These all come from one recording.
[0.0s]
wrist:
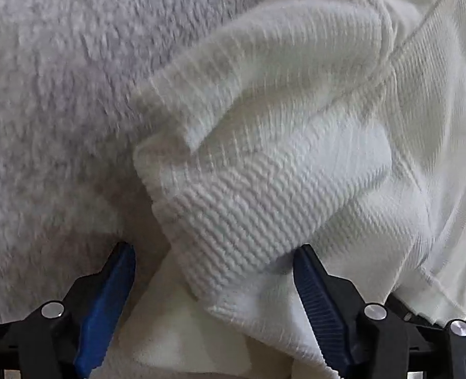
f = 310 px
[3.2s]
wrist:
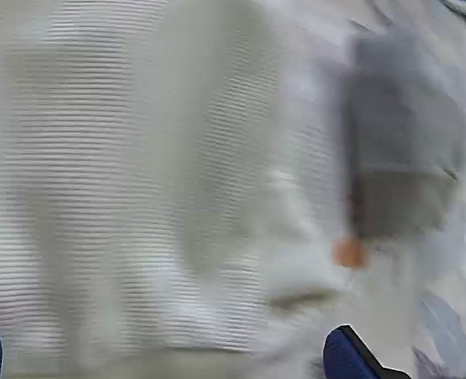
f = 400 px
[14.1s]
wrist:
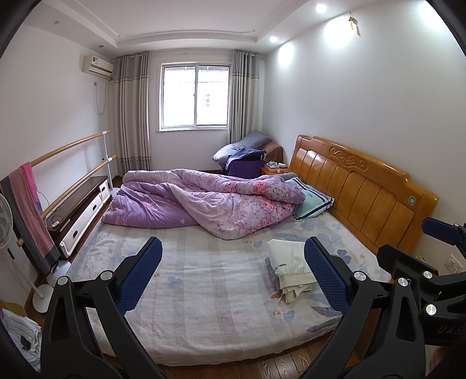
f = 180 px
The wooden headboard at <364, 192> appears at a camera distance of 109.8 cm.
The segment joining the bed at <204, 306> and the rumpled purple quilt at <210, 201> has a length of 81.0 cm.
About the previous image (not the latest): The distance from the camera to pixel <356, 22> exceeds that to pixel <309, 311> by 18.1 cm.
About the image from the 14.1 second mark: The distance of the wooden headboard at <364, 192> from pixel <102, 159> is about 366.9 cm.
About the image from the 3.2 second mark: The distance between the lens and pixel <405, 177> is 36.4 cm.
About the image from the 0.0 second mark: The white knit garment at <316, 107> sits 10.2 cm from the camera.
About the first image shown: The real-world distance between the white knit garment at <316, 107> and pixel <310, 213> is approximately 3.6 cm.
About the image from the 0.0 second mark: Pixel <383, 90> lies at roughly 11.7 cm from the camera.
